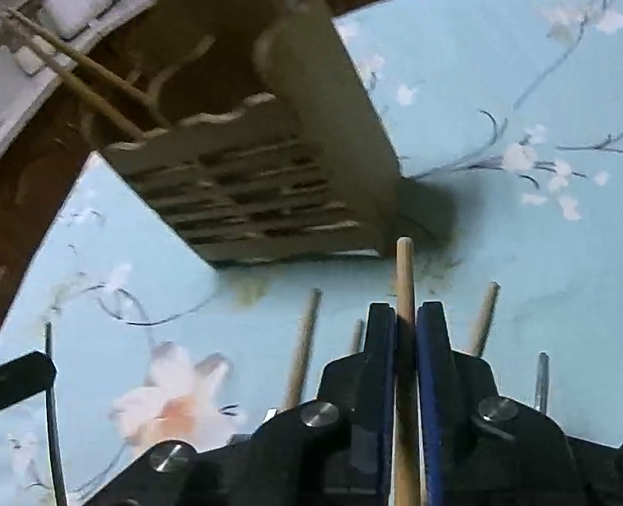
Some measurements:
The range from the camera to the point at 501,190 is 256 millimetres.
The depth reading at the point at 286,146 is 222 millimetres.
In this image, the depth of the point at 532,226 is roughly 231 millimetres.
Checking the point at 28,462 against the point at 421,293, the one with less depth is the point at 421,293.
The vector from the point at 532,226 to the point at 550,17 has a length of 219 millimetres.
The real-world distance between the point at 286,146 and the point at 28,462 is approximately 329 millimetres.
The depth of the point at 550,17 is 329 millimetres.
